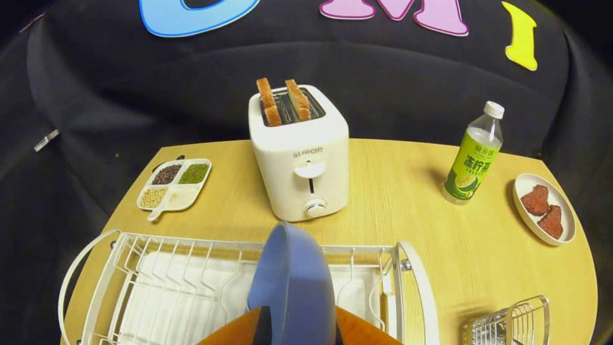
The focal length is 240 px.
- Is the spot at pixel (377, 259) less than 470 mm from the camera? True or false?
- true
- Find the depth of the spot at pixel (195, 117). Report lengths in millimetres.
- 555 mm
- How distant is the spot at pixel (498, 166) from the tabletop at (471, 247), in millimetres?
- 296 mm
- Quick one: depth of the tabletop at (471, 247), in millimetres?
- 309 mm
